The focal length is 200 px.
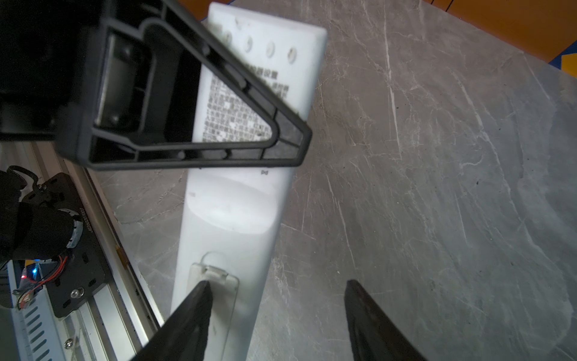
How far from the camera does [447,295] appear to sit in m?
0.240

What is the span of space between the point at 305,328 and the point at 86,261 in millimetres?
305

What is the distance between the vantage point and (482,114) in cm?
32.4

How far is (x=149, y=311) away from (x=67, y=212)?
0.594 ft

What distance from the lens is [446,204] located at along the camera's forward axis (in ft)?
0.910

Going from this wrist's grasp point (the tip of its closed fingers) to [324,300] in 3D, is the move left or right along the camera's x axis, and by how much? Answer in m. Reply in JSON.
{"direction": "right", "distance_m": 0.054}

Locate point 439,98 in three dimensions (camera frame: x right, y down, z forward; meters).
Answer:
(0.267, -0.121, 0.341)

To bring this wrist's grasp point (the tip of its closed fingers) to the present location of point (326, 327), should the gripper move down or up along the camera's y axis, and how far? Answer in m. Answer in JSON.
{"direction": "down", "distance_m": 0.117}

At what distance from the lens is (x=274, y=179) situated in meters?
0.087

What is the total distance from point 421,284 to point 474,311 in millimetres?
57

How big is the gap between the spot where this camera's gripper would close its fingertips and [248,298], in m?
0.018

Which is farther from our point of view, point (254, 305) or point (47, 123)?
point (254, 305)

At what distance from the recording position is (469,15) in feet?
1.350

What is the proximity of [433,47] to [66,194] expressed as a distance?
2.223ft

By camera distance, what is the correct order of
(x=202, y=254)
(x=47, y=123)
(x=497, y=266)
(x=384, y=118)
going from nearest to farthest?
(x=47, y=123) < (x=202, y=254) < (x=497, y=266) < (x=384, y=118)

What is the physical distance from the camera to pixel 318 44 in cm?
7.7

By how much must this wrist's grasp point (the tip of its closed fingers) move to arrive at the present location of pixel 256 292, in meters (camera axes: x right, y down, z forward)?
(-0.012, 0.005, 0.007)

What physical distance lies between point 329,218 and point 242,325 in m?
0.198

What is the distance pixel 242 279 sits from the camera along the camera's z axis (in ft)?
0.322

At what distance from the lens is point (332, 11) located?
0.440 metres

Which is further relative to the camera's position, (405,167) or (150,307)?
(405,167)

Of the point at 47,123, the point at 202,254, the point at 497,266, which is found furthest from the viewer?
the point at 497,266

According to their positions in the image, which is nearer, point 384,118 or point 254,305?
point 254,305

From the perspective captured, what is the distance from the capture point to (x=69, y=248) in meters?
0.281

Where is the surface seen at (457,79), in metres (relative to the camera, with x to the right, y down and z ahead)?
(0.308, -0.155, 0.352)

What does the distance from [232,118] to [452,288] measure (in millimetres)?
313

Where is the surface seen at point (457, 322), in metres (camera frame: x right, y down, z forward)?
(0.201, 0.157, 0.230)
